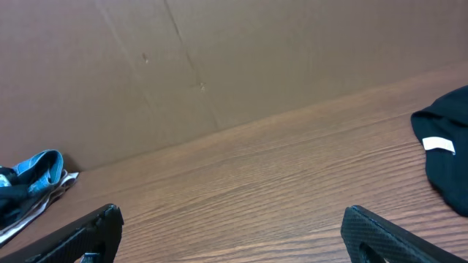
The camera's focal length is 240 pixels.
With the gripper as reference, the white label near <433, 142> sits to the right.
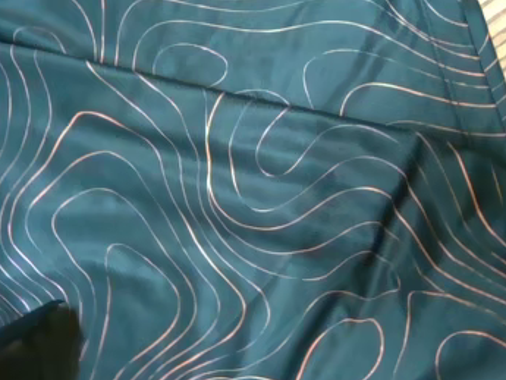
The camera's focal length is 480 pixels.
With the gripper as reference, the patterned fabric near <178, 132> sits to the left.
